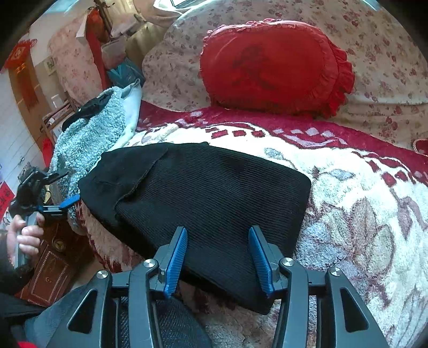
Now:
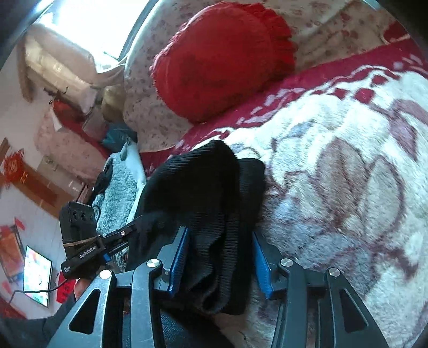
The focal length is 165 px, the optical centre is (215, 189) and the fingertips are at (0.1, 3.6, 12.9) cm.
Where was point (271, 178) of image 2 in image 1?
[311, 200]
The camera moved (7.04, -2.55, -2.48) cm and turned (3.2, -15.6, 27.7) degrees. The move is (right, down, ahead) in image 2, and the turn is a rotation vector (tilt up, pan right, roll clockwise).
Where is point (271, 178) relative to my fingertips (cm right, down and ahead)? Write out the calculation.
In image 1: (311, 200)
Lens distortion: too large to triangulate
Estimated depth ≈ 13.4 cm
Right of the camera ≈ 4.8 cm
Down from the camera ≈ -0.9 cm
From the fingertips = (right, down, depth) − fingertips = (4.8, -0.9, 13.4) − (0.1, 3.6, 12.9) = (4.7, -4.5, 0.5) cm
Is that point where the fingertips would close? no
